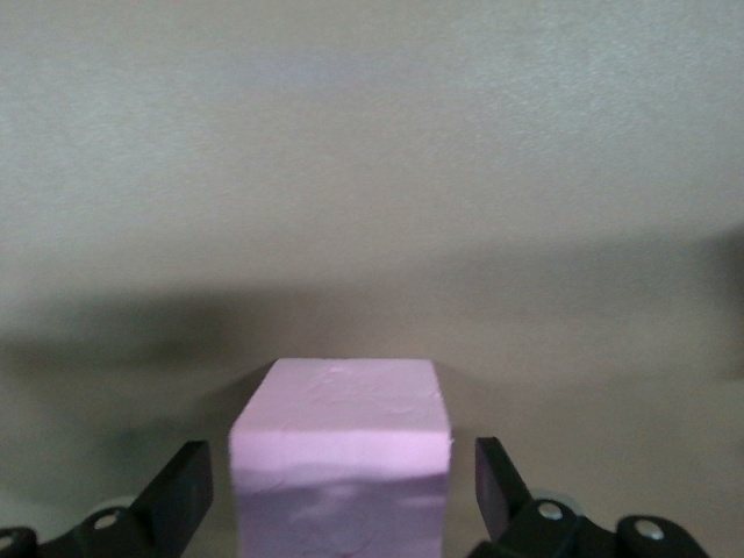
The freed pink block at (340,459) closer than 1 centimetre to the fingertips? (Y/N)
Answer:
N.
